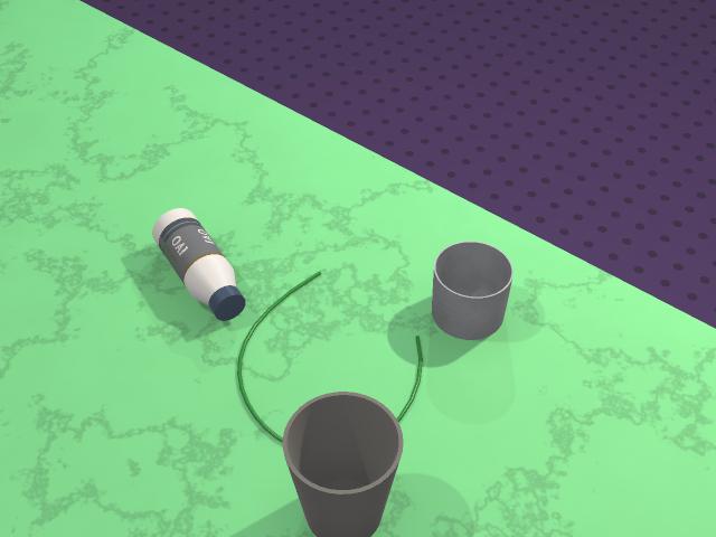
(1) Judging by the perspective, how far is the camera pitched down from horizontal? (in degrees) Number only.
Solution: 46
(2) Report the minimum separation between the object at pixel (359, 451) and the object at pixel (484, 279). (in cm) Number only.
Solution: 15.8
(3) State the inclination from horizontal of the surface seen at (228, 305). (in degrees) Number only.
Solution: 90
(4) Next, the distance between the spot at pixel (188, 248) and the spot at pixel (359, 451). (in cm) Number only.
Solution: 26.0
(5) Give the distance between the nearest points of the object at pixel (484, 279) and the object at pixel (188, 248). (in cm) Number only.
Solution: 16.6
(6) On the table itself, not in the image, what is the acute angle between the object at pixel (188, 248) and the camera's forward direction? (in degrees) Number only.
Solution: 32
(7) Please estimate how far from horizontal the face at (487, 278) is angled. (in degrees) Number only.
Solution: 88
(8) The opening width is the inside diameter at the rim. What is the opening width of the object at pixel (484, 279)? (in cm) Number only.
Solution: 6.6
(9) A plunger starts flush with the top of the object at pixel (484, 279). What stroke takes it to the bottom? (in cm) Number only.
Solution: 5.4
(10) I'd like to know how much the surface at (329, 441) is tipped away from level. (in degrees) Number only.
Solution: 82
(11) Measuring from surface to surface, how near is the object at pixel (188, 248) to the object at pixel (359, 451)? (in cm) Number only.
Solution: 17.7
